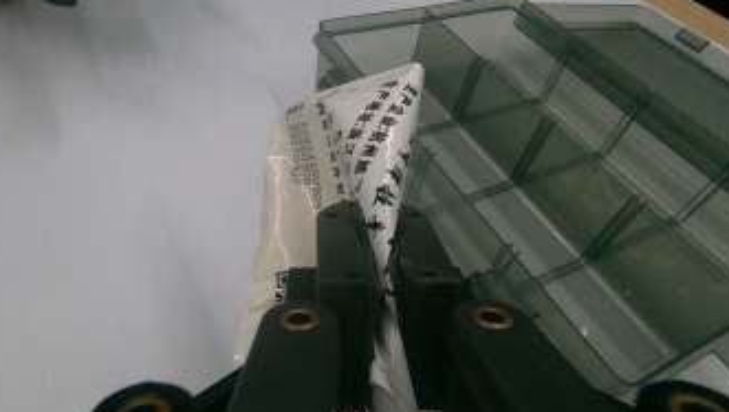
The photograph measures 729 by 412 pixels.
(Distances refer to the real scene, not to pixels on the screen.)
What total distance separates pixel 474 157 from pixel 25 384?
211 mm

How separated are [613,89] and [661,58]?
126mm

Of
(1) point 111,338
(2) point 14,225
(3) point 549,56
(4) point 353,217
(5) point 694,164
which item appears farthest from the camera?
(3) point 549,56

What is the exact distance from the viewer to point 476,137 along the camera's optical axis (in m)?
0.252

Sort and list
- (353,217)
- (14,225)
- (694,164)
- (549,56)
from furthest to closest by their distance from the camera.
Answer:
(549,56) → (694,164) → (14,225) → (353,217)

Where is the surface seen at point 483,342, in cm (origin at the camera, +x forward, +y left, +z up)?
(6.6, -1.6, -1.8)

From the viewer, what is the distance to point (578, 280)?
0.206 metres

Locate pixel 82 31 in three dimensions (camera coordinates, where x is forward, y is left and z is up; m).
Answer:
(0.272, 0.168, 0.104)

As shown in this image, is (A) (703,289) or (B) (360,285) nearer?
(B) (360,285)

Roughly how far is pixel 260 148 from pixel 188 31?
113mm

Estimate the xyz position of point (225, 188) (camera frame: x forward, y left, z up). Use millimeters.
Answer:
(212, 63, 8)

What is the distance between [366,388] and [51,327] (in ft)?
0.451

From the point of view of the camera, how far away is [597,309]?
19.8 cm

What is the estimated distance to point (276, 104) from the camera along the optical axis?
255mm

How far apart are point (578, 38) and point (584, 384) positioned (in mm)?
243

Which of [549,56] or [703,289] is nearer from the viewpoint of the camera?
[703,289]

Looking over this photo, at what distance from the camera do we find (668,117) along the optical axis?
0.231 meters

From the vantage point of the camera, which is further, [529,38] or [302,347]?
[529,38]

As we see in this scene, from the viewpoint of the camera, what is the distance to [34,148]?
0.210 meters

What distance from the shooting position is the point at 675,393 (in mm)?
60

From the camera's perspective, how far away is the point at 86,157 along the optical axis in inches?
8.32

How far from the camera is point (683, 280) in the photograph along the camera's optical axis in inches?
6.96

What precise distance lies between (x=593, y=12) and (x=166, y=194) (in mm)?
327
